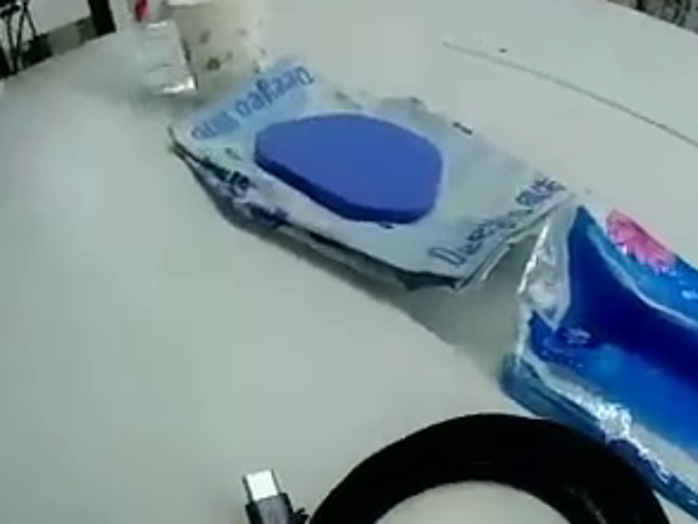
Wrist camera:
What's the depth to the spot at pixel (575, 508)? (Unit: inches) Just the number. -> 4.8
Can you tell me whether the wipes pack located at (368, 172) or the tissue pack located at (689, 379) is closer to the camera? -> tissue pack
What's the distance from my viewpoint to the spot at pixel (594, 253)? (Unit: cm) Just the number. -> 16.3
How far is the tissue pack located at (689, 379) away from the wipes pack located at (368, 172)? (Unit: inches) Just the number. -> 6.5
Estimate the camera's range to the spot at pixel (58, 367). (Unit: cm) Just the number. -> 16.5
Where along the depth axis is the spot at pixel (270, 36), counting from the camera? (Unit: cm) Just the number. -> 49.2
